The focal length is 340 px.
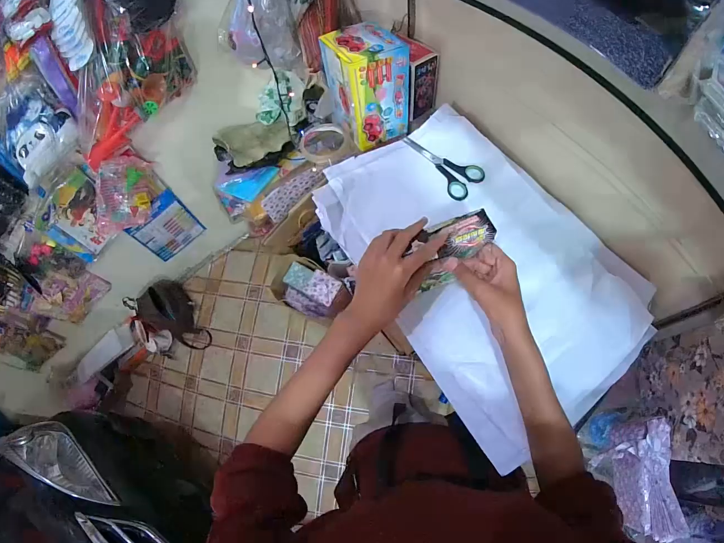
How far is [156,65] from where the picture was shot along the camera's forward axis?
636 mm

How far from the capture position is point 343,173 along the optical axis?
0.535 metres

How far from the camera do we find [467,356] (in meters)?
0.443

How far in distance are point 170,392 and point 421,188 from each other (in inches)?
60.93

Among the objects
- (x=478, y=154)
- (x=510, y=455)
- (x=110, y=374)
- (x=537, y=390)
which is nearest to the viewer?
(x=537, y=390)

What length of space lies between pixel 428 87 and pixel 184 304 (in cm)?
150.8

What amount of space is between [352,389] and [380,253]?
111.8 centimetres

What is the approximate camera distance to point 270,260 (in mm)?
1691

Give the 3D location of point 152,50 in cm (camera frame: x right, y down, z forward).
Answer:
(-53.1, -55.9, 59.8)

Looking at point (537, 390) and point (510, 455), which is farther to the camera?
point (510, 455)

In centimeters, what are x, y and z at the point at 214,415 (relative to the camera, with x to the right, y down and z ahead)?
(-69.9, 65.6, 137.9)

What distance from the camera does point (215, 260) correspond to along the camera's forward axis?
1.671 meters

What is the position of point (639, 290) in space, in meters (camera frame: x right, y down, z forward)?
(0.408, 0.021, 0.379)

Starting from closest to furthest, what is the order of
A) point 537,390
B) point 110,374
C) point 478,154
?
point 537,390
point 478,154
point 110,374

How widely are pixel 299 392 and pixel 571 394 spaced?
0.373m

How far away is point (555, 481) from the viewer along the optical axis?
1.036 feet

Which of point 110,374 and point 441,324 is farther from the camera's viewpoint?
point 110,374

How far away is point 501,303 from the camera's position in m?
0.355

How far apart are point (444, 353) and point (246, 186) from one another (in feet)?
2.966

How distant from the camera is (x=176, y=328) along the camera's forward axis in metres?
1.511

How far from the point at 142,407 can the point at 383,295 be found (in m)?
1.654

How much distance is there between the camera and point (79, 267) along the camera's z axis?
1059mm
